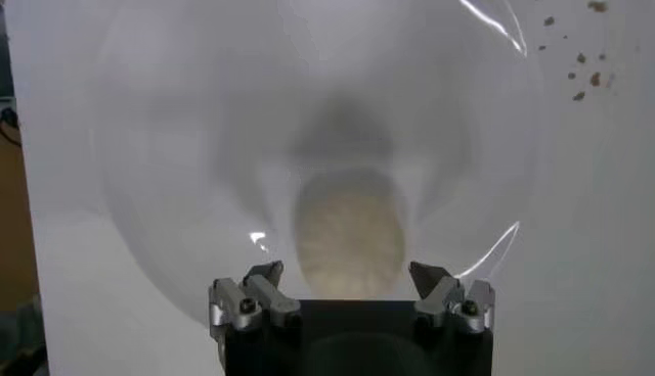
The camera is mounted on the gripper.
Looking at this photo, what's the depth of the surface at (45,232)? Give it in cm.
Roughly 25.4 centimeters.
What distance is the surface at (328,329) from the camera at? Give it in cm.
Roughly 14.6 centimeters.
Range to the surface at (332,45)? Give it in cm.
Roughly 24.5 centimeters.
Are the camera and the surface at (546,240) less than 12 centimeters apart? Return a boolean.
False
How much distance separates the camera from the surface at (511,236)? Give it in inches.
Roughly 10.6 inches.
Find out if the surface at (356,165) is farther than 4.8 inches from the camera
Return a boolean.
True
